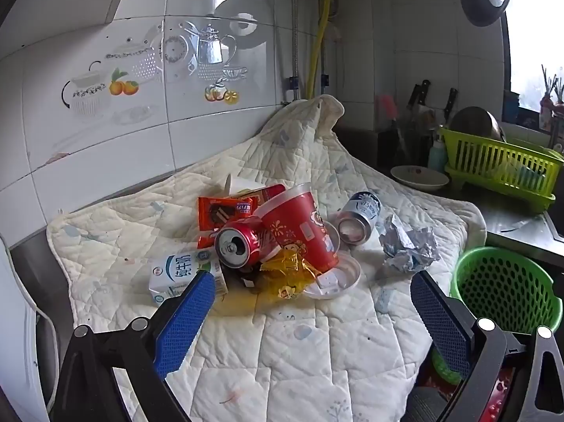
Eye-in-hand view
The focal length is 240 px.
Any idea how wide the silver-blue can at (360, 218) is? About 2.5 inches.
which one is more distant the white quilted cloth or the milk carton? The milk carton.
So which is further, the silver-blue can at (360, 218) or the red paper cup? The silver-blue can.
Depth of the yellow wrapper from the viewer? About 10.1 inches.
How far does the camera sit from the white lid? About 12.5 inches.
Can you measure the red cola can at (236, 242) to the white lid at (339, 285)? About 5.8 inches.
